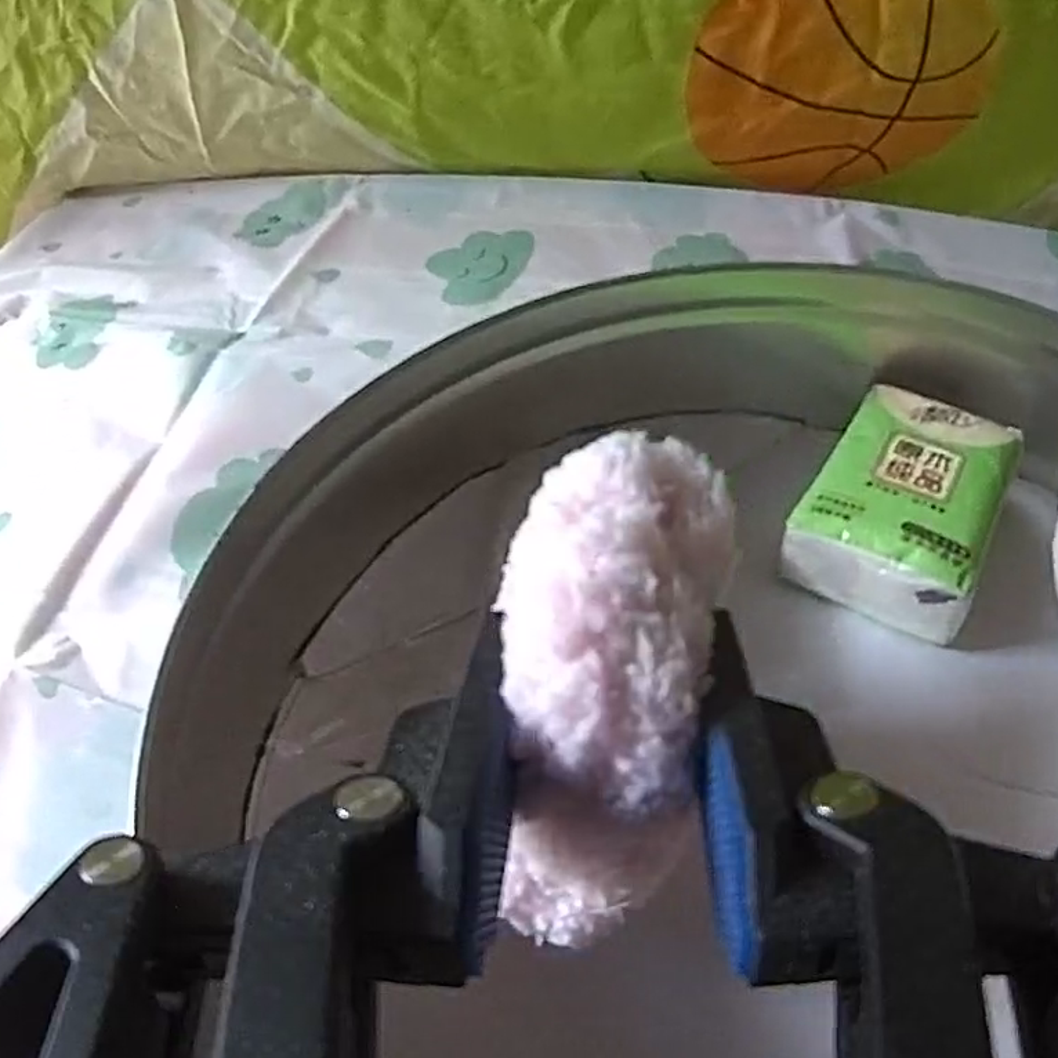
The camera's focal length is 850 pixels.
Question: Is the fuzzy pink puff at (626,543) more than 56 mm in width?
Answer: No.

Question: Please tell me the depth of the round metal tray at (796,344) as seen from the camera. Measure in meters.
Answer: Looks like 0.241 m.

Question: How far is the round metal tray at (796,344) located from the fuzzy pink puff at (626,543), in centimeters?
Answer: roughly 15.1 cm

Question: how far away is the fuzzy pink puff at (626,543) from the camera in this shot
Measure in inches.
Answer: Roughly 4.2 in from the viewpoint.

